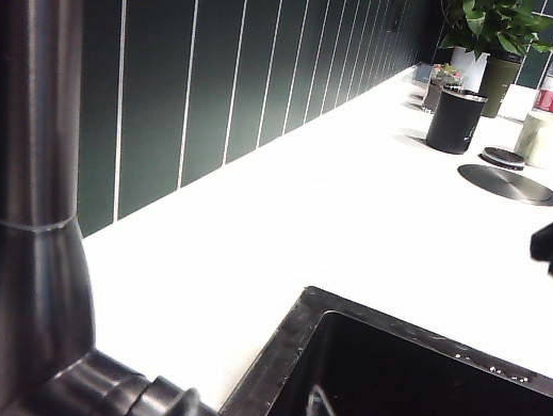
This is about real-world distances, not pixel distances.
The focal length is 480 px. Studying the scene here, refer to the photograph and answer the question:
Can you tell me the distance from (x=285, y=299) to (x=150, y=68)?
0.657 ft

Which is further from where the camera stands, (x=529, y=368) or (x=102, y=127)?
(x=529, y=368)

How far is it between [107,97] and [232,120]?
0.18m

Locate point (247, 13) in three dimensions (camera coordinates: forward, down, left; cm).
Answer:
(41.2, -16.3, 2.4)

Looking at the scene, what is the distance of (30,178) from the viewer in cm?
14.5

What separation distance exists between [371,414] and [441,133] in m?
0.64

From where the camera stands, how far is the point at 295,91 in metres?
0.59

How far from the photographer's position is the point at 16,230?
0.497 ft

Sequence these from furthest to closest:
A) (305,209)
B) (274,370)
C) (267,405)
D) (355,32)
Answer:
(355,32) > (305,209) > (274,370) > (267,405)

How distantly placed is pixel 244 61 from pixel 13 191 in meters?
0.32

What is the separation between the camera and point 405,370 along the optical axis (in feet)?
1.21

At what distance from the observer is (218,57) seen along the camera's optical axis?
392mm

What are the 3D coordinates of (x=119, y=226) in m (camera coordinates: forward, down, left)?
(0.341, 0.013, 0.108)

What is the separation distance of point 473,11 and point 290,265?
1.22 m

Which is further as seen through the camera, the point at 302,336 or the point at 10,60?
the point at 302,336

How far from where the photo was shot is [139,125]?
325 millimetres

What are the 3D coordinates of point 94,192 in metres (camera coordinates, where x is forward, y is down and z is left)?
(0.308, -0.010, 0.113)

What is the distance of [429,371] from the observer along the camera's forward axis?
1.186 ft

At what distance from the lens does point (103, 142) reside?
30.0 cm

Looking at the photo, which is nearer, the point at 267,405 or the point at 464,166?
the point at 267,405

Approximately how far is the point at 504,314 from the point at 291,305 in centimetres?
20.2

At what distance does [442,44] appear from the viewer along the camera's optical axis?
4.951 feet

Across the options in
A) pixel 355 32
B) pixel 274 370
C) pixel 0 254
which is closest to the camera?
pixel 0 254
